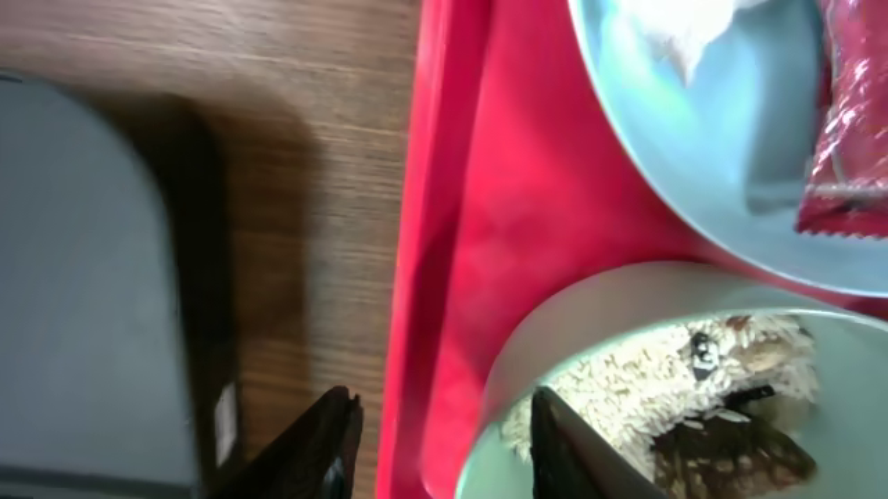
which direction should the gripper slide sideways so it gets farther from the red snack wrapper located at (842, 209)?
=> Left
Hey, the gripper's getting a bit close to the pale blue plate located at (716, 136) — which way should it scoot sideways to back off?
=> Left
